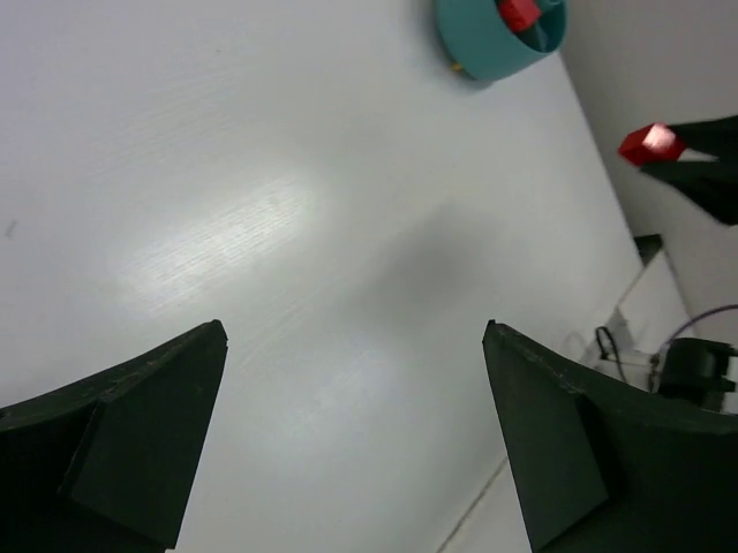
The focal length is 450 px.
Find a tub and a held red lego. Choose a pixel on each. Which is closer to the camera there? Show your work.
Tub: at (484, 48), depth ≈ 51.1 cm
Held red lego: at (648, 142), depth ≈ 33.8 cm
Depths: 33.8 < 51.1
Closer: held red lego
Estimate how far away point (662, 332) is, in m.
0.793
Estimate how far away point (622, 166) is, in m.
0.797
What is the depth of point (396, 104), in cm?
49.8
